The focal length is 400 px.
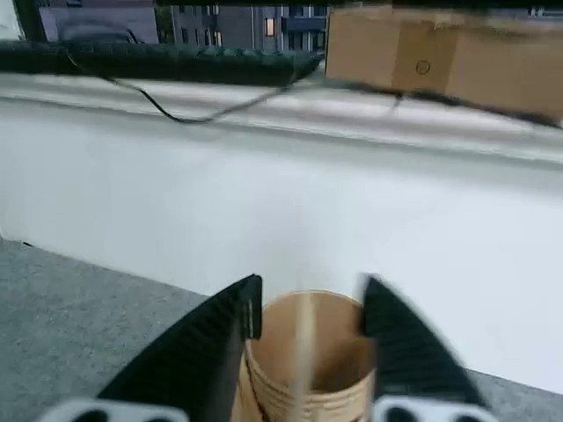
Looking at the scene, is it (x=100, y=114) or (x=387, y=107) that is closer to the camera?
(x=387, y=107)

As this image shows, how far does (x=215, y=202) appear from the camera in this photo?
17.35 inches

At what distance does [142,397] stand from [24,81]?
46.4 centimetres

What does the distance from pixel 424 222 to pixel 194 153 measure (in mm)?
242

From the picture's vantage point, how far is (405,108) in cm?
29.2

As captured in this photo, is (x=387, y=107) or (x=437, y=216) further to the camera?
(x=437, y=216)

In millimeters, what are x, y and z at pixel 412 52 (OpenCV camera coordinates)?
(86, -114, 286)

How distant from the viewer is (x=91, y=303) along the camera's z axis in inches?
19.64

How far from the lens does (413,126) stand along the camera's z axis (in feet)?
0.964

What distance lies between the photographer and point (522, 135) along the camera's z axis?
0.879 ft

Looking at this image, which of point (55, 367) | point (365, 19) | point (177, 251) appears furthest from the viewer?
point (177, 251)

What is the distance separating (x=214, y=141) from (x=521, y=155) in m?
0.273

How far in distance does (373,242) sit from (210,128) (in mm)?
198

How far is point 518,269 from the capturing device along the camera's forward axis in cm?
34.6

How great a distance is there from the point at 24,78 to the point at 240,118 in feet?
0.837

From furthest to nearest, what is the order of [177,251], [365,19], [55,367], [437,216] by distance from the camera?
[177,251]
[55,367]
[437,216]
[365,19]

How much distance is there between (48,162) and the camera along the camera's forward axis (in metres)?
0.515

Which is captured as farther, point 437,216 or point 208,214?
point 208,214

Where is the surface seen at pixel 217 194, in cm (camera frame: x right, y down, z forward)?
(-8.1, -1.8, 43.4)

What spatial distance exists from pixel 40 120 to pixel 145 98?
8.14 inches

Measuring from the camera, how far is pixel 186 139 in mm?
416

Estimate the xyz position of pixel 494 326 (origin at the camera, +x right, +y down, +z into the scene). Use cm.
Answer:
(19.4, 11.0, 38.0)

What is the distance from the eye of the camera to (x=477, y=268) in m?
0.360
